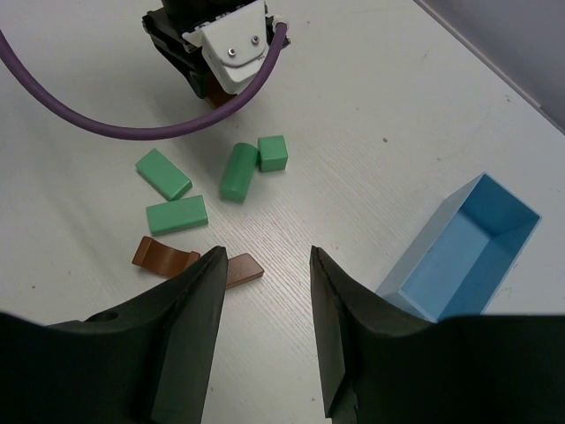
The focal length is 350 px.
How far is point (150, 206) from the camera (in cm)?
36.5
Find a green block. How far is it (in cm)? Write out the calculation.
Pixel: (155, 168)
Endpoints: (143, 157), (183, 194)
Span in pixels = sqrt((183 - 143)^2 + (194 - 157)^2) = 54 px
Physical span: about 6.1 cm
Distance from the camera = focal length * physical span / span in pixels = 350 * 6.1 / 54 = 39.5 cm
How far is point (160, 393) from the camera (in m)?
0.070
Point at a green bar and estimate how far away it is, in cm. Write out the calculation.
Pixel: (242, 163)
Endpoints: (230, 199), (248, 144)
Span in pixels = sqrt((248 - 230)^2 + (199 - 144)^2) = 58 px
Physical span: about 6.5 cm
Distance from the camera = focal length * physical span / span in pixels = 350 * 6.5 / 58 = 39.2 cm
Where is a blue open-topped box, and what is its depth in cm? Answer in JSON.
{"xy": [450, 273], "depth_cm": 39.3}
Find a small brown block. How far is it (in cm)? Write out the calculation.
Pixel: (244, 269)
Endpoints: (236, 256), (246, 282)
Span in pixels = sqrt((246 - 236)^2 + (282 - 256)^2) = 28 px
Physical span: about 2.7 cm
Distance from the camera = focal length * physical span / span in pixels = 350 * 2.7 / 28 = 33.8 cm
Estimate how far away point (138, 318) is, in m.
0.074
